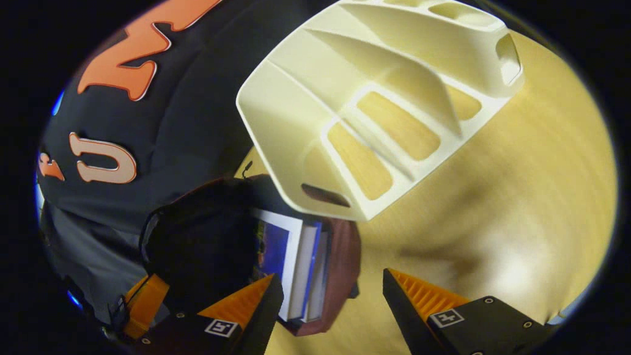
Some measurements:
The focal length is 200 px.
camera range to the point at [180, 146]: 0.481 m.
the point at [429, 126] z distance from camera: 0.211 m.
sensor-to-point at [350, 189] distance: 0.269 m.
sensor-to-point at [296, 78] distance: 0.261 m.
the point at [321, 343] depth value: 0.223 m.
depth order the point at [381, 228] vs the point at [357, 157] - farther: The point at [357, 157].
